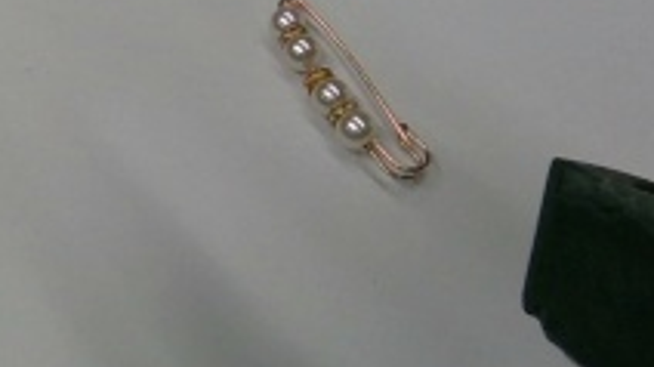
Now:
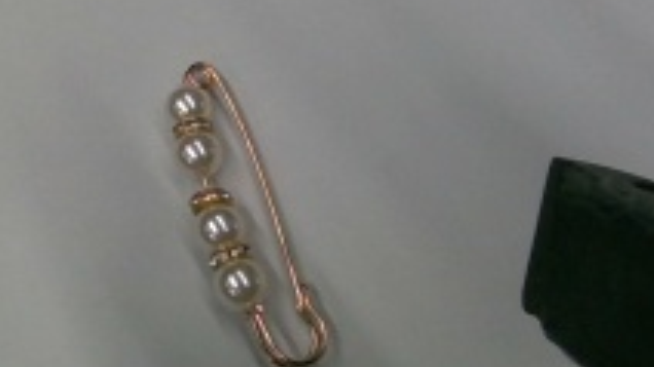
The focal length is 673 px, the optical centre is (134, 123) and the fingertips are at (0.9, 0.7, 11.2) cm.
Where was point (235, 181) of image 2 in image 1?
[333, 67]
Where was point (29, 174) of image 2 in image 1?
[166, 88]
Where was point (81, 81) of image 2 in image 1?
[196, 21]
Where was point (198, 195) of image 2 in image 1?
[310, 75]
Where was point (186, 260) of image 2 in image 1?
[307, 124]
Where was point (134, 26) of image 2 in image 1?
out of view
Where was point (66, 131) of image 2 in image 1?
[191, 55]
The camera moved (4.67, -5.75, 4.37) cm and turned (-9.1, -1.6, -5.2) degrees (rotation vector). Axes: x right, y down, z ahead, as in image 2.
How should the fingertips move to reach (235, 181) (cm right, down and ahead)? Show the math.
Same point in image 1: (333, 67)
Lens distortion: small
Corrected for the turn = (333, 67) rotated by (9.1, 1.6, 5.2) degrees = (368, -24)
Disparity in y = -24 − 181 = -205 px
Pixels from centre = -24 − 123 = -147 px
Depth = (focal length × move down − pixels from centre × move ahead) ÷ disparity = (673 × (-5.75) − (-147) × 4.37) ÷ (-205) = (-3869.75 − (-642.39)) ÷ (-205) = -3227.36 ÷ (-205) = 15.7 cm
Right of the camera = (x − centre x) × depth ÷ focal length = (235 − 134) × 15.7 ÷ 673 = 2.4 cm
Down from the camera = (y − centre y) × depth ÷ focal length = (181 − 123) × 15.7 ÷ 673 = 1.4 cm
From the fingertips = (right, down, depth) − fingertips = (2.4, 1.4, 15.7) − (0.9, 0.7, 11.2) = (1.5, 0.7, 4.5) cm
Would closing now pinch that exact spot? no
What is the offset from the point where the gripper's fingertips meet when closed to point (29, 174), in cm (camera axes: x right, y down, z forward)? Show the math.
Same point in image 1: (166, 88)
Lens distortion: small
Corrected for the turn = (166, 88) rotated by (9.1, 1.6, 5.2) degrees = (194, -17)
Disparity in y = -17 − 174 = -191 px
Pixels from centre = -17 − 123 = -140 px
Depth = (focal length × move down − pixels from centre × move ahead) ÷ disparity = (673 × (-5.75) − (-140) × 4.37) ÷ (-191) = (-3869.75 − (-611.8)) ÷ (-191) = -3257.95 ÷ (-191) = 17.1 cm
Right of the camera = (x − centre x) × depth ÷ focal length = (29 − 134) × 17.1 ÷ 673 = -2.7 cm
Down from the camera = (y − centre y) × depth ÷ focal length = (174 − 123) × 17.1 ÷ 673 = 1.3 cm
From the fingertips = (right, down, depth) − fingertips = (-2.7, 1.3, 17.1) − (0.9, 0.7, 11.2) = (-3.6, 0.6, 5.9) cm
Would closing now pinch that exact spot? no
